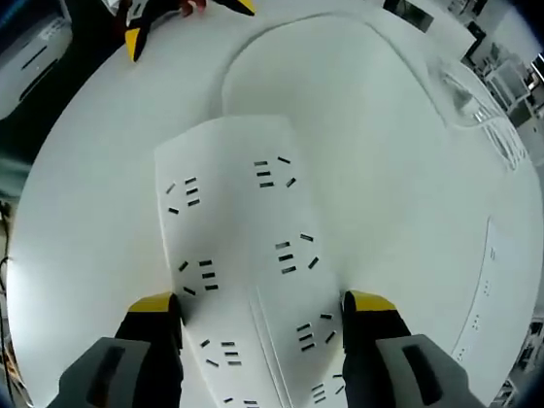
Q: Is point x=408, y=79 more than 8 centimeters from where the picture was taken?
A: yes
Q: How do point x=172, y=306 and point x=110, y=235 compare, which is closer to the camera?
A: point x=172, y=306
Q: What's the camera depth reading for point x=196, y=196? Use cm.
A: 10.3
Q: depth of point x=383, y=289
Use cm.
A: 12.3
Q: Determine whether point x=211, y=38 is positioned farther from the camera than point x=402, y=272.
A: yes
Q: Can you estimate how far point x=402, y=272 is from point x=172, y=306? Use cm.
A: 15.4
